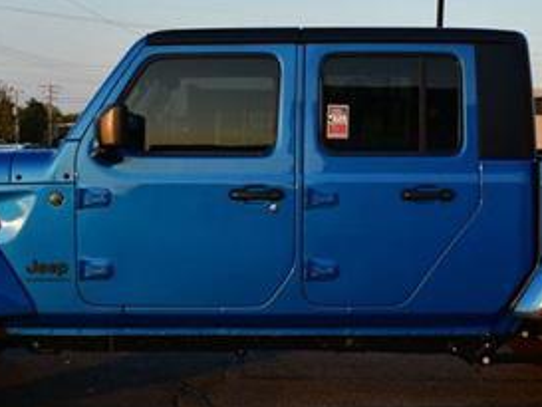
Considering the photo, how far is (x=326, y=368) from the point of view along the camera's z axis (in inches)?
261

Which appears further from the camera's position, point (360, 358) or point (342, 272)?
point (360, 358)

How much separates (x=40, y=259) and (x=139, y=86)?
1.00m

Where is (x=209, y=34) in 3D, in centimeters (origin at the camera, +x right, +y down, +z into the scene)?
(-31, -85, 521)

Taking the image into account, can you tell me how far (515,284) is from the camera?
5.06m

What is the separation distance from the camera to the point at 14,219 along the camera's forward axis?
5091 millimetres

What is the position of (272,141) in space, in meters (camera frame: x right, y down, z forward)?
(0.01, -0.31, 5.09)

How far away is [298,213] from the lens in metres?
5.01

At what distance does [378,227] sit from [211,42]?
49.8 inches

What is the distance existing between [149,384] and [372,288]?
1820mm

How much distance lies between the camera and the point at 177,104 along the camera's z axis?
203 inches

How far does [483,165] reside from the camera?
16.5ft

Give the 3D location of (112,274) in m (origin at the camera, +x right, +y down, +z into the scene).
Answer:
(-0.79, 0.36, 5.08)

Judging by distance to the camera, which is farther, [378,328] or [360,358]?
[360,358]

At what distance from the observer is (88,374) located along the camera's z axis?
21.1ft

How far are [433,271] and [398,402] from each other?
3.57ft

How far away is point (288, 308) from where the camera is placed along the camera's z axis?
508cm

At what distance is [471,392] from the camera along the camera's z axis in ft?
19.7

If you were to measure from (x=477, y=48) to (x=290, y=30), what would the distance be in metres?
0.96

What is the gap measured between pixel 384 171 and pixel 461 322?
884 mm
